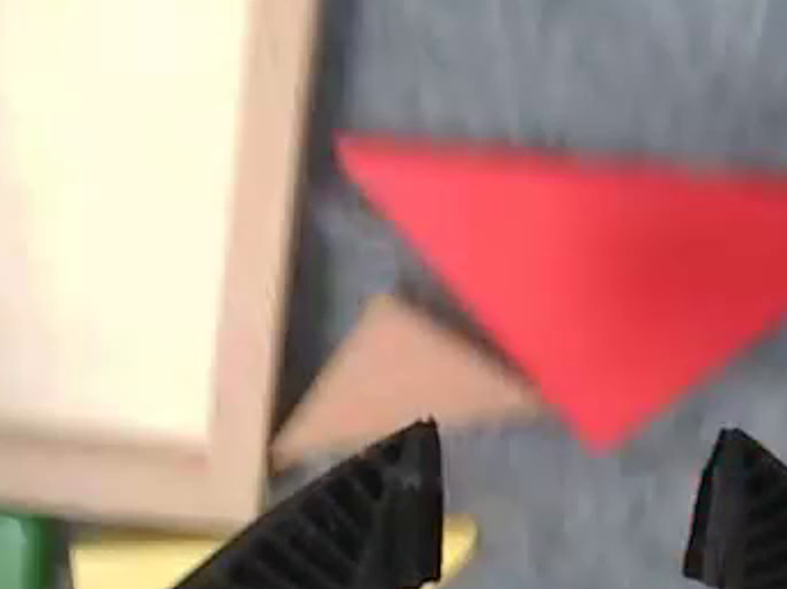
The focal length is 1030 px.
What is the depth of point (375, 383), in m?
0.169
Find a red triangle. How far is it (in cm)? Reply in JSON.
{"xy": [620, 280], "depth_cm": 17.0}
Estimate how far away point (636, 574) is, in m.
0.187
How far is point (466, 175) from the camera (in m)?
0.167
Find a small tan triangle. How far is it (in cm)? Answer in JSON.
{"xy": [400, 372], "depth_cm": 16.9}
